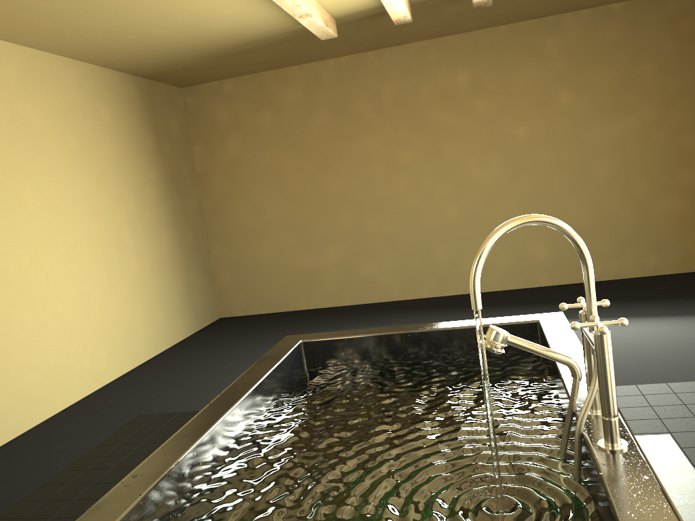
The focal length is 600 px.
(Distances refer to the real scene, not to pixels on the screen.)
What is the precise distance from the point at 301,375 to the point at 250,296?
187 inches

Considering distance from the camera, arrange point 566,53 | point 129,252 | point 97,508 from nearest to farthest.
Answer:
1. point 97,508
2. point 129,252
3. point 566,53

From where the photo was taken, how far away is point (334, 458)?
1521 mm

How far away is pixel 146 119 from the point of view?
5960 millimetres

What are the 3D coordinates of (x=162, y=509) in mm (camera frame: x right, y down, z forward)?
(-396, 552, 1288)

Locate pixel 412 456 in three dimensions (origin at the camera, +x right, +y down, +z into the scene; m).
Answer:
(0.16, 0.50, 1.48)

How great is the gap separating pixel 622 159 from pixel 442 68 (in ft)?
6.55

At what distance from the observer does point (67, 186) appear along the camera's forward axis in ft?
15.5

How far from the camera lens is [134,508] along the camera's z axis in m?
1.20

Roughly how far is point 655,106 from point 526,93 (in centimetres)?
121

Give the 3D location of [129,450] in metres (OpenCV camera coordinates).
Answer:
(-1.25, 1.14, 3.44)

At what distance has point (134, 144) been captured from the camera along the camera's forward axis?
569cm

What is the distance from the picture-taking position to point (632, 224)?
5.96m

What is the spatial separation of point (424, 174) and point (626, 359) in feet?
10.2

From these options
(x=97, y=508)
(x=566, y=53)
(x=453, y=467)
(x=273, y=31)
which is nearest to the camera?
(x=97, y=508)

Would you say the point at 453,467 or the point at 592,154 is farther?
the point at 592,154

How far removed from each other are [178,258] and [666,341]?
452 centimetres

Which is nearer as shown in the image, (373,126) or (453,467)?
(453,467)

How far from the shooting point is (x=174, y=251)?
244 inches

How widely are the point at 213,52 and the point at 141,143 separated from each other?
1163mm

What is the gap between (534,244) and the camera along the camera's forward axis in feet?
20.3

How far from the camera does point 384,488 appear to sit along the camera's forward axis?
4.41ft

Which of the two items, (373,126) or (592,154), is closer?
(592,154)
